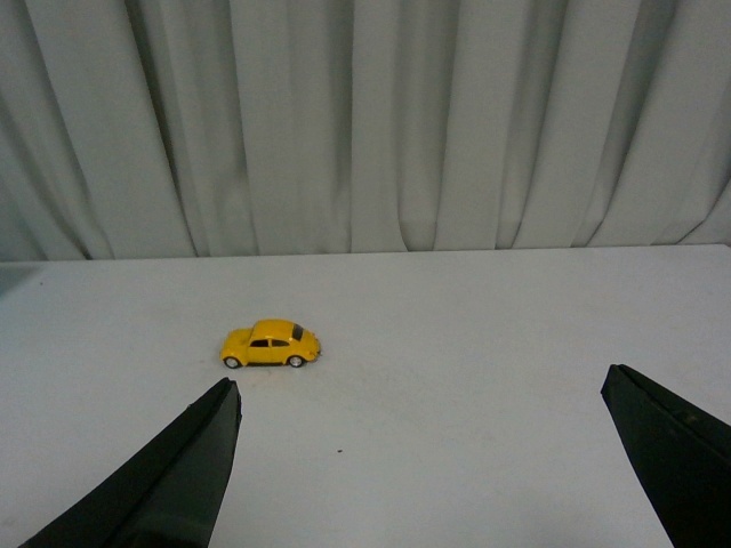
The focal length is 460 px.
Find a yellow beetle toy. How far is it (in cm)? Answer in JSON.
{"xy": [270, 346], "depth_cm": 46.1}
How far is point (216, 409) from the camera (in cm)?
9.0
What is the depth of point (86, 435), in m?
0.415
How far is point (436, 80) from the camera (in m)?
0.560
